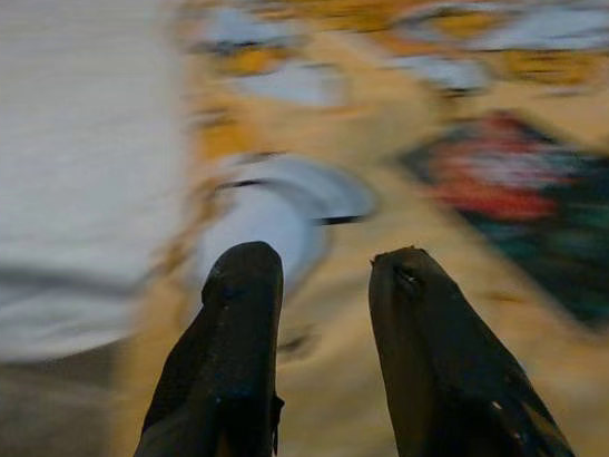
In this image, the depth of point (390, 69) is roughly 48 centimetres.
From the viewpoint of this photo, point (503, 74) is 50 centimetres away.
Point (2, 229) is at a depth of 43 centimetres.
